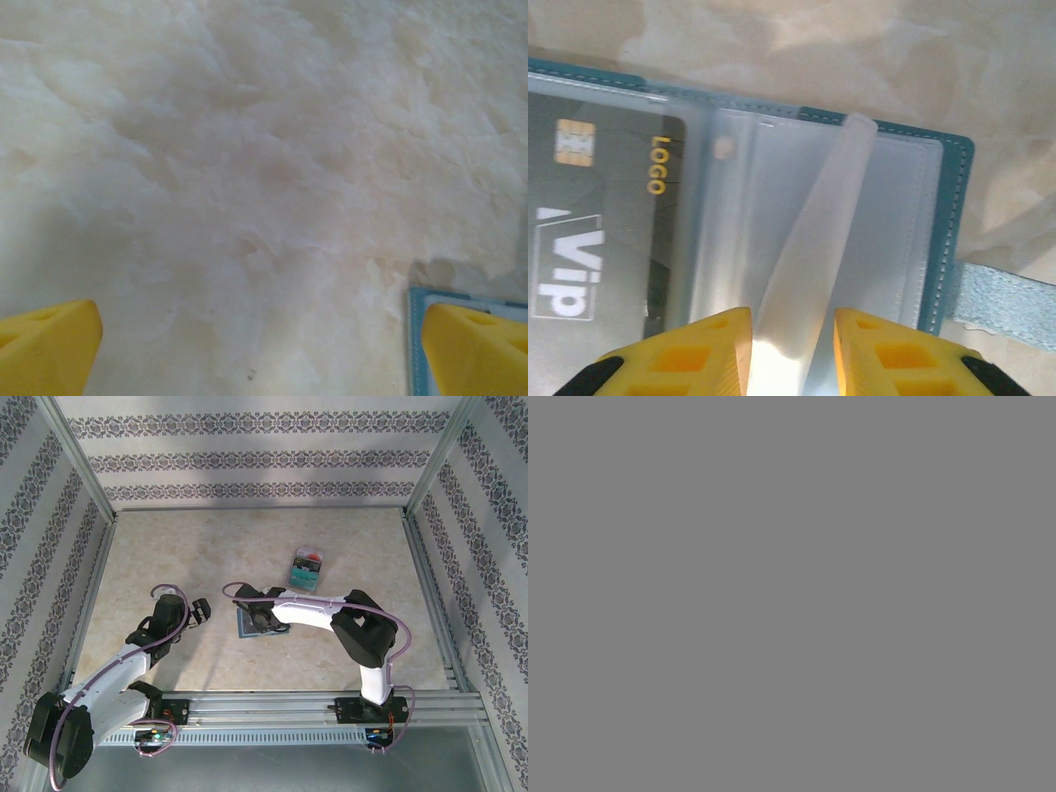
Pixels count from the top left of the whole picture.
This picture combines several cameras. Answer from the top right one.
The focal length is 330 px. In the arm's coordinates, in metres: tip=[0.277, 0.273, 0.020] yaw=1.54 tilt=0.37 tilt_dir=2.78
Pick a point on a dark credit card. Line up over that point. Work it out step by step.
Dark credit card: pixel (603, 224)
Spot straight below the gripper: (789, 305)
Offset right in the picture ≈ -0.050 m
Offset up in the picture ≈ 0.030 m
Picture right, in the arm's axes = (cos(yaw), sin(yaw)) = (cos(1.54), sin(1.54)) = (0.031, 1.000)
Picture up, in the arm's axes = (-sin(yaw), cos(yaw)) = (-1.000, 0.031)
Move = offset right · picture right + offset up · picture up = -0.050 · (0.031, 1.000) + 0.030 · (-1.000, 0.031) = (-0.032, -0.049) m
Goal = tip + move = (0.277, 0.273) + (-0.032, -0.049) = (0.245, 0.224) m
Length of the move = √((-0.032)² + (-0.049)²) = 0.059 m
Lined up already (within 0.02 m)? 0.059 ≥ 0.02, so no
